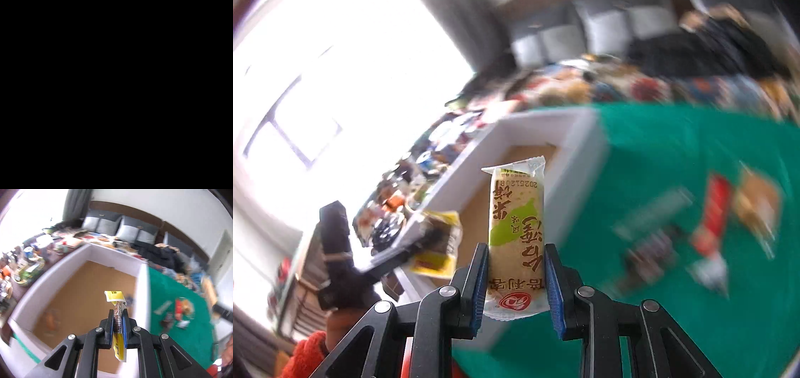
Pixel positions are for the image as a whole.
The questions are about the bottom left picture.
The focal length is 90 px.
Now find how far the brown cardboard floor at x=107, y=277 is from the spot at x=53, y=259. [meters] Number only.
0.479
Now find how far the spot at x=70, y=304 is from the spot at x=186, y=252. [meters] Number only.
1.643
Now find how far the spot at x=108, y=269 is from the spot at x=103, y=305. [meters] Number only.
0.220
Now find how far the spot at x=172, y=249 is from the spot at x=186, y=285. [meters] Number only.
0.501
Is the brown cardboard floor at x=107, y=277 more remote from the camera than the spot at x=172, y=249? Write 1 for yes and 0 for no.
0
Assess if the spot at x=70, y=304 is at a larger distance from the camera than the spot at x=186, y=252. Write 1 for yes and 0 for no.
0
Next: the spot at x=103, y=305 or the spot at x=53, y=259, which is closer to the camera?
spot at x=103, y=305
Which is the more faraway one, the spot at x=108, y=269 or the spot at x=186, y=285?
spot at x=186, y=285
